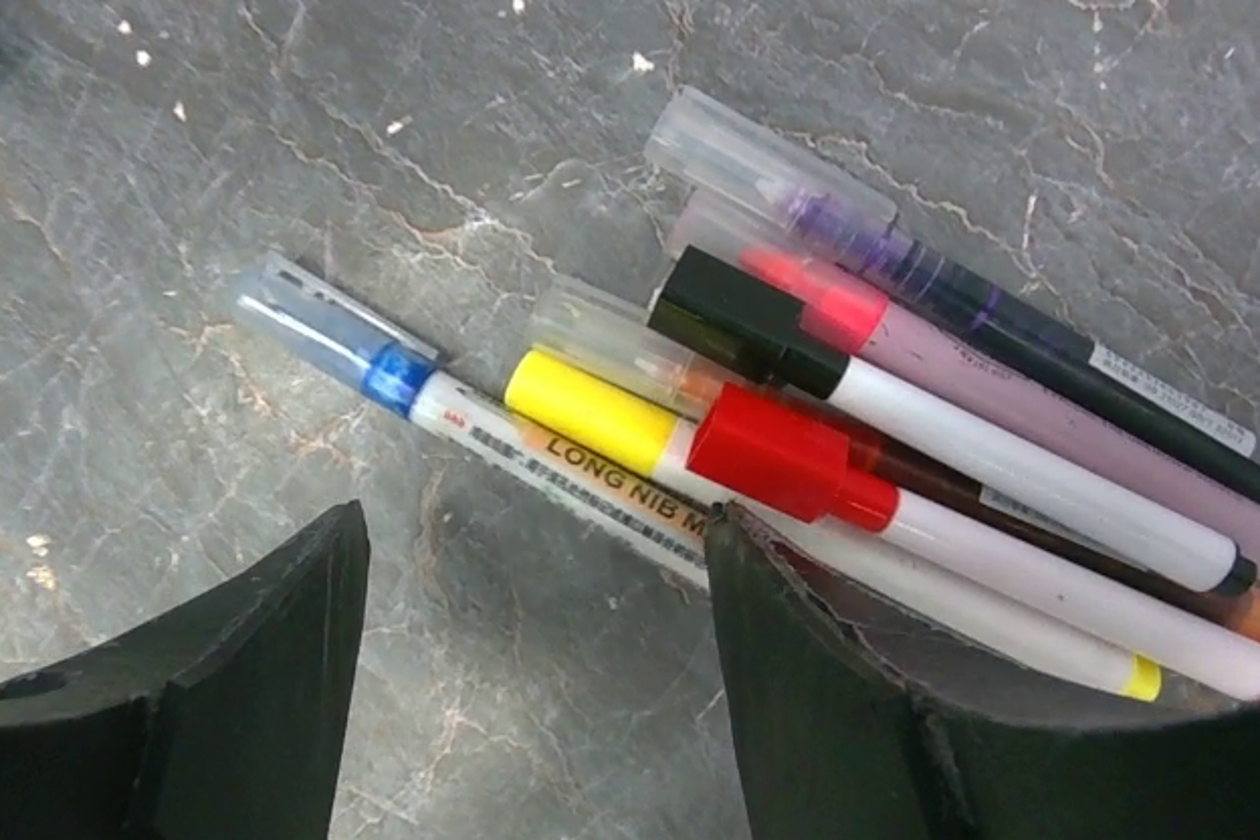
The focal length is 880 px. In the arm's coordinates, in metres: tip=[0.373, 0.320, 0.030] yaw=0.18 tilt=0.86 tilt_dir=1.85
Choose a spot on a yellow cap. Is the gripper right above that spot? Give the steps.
Yellow cap: at (624, 429)
Spot straight below the gripper: (550, 506)
Offset right in the picture ≈ 0.015 m
Offset up in the picture ≈ 0.016 m
Picture right, in the arm's axes = (cos(yaw), sin(yaw)) = (cos(0.18), sin(0.18)) = (0.984, 0.179)
Picture up, in the arm's axes = (-sin(yaw), cos(yaw)) = (-0.179, 0.984)
Move = offset right · picture right + offset up · picture up = 0.015 · (0.984, 0.179) + 0.016 · (-0.179, 0.984) = (0.012, 0.018) m
Target = tip + move = (0.373, 0.320) + (0.012, 0.018) = (0.385, 0.338) m
Length of the move = √(0.012² + 0.018²) = 0.022 m
Lined up (within 0.02 m)? 0.022 ≥ 0.02, so no
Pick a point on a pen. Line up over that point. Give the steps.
Pen: at (851, 318)
Spot straight below the gripper: (550, 506)
Offset right in the picture ≈ 0.053 m
Offset up in the picture ≈ 0.034 m
Picture right, in the arm's axes = (cos(yaw), sin(yaw)) = (cos(0.18), sin(0.18)) = (0.984, 0.179)
Picture up, in the arm's axes = (-sin(yaw), cos(yaw)) = (-0.179, 0.984)
Move = offset right · picture right + offset up · picture up = 0.053 · (0.984, 0.179) + 0.034 · (-0.179, 0.984) = (0.046, 0.043) m
Target = tip + move = (0.373, 0.320) + (0.046, 0.043) = (0.419, 0.363) m
Length of the move = √(0.046² + 0.043²) = 0.063 m
Lined up before moving (within 0.02 m)? 0.063 ≥ 0.02, so no
